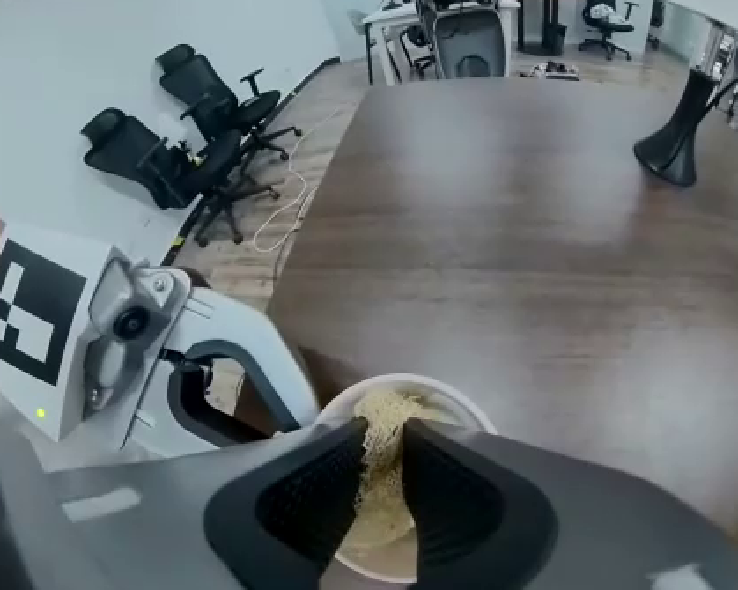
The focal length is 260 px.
Measured from the camera, point (x=400, y=497) is 10.2 centimetres away.
Along the camera's viewing axis, point (x=199, y=444) is 11.4 centimetres out.
The camera sees point (x=340, y=250) at a depth of 27.5 centimetres.
The vector from point (x=589, y=418) to point (x=400, y=497) has a length of 14.5 centimetres.
As for point (x=261, y=282) and point (x=589, y=418), the farther away is point (x=261, y=282).
Point (x=379, y=247) has a depth from the camera of 26.3 centimetres.
The distance from the camera to point (x=571, y=113) is 29.2 centimetres.
